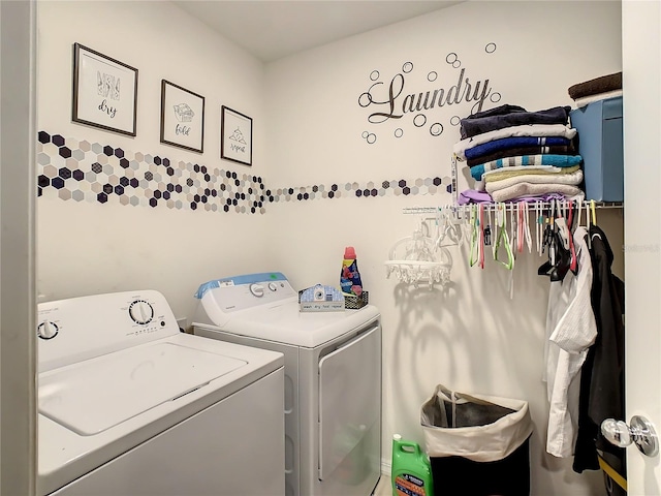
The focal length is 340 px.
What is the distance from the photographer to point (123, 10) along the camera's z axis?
1.51 meters

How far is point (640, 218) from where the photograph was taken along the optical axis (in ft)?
2.08

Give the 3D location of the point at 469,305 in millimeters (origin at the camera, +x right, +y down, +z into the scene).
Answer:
(707, 292, 1737)

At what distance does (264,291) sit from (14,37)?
161 cm

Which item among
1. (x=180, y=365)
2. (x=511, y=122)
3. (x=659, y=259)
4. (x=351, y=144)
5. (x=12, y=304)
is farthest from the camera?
(x=351, y=144)

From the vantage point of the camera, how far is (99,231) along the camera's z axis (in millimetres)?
1439

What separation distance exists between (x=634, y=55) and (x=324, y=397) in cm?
135

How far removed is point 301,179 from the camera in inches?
86.9

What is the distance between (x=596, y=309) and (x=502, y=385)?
0.66 m

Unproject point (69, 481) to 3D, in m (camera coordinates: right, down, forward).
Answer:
(-0.50, 0.45, 0.66)

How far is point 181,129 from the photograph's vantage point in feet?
5.78

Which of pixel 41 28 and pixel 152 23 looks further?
pixel 152 23

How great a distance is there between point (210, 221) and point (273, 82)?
109 cm

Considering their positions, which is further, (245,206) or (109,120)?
(245,206)

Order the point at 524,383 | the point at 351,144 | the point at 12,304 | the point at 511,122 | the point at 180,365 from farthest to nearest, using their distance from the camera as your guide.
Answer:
the point at 351,144
the point at 524,383
the point at 511,122
the point at 180,365
the point at 12,304

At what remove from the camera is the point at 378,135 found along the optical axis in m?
1.95

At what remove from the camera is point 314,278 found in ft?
7.09

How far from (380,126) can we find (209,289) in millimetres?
1284

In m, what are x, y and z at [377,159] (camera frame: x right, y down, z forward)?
(0.27, -0.51, 1.96)

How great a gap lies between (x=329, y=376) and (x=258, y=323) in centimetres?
38

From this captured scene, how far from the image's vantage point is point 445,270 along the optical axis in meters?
1.67

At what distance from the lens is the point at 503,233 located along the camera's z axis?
1.42m

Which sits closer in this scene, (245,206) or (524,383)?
(524,383)
